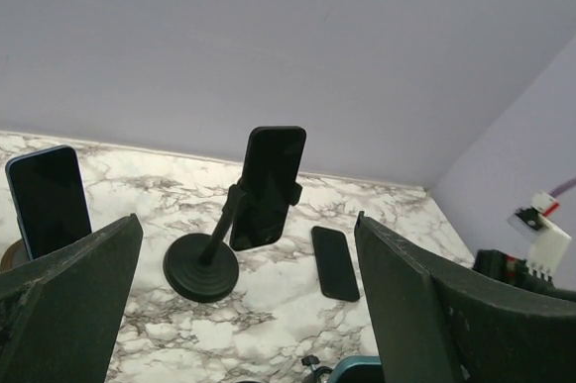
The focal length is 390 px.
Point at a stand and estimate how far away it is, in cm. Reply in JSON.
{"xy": [199, 262], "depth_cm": 56.0}
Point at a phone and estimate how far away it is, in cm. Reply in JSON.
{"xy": [44, 177], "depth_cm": 40.1}
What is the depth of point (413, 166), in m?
0.967
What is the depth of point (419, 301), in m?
0.090
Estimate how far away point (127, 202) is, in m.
0.609
